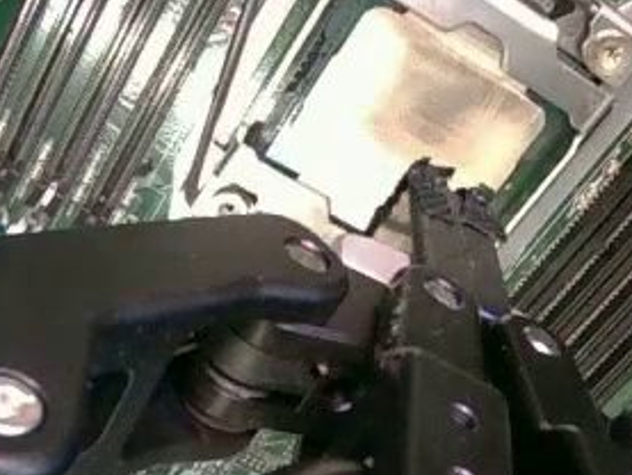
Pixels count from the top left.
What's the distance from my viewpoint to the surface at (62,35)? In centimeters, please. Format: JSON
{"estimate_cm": 18.2}
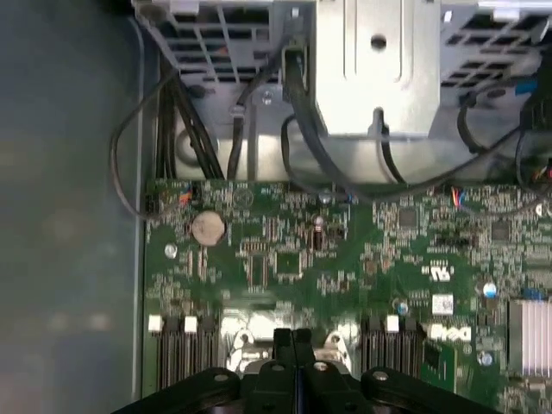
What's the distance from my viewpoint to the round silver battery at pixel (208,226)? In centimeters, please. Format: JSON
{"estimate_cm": 20.5}
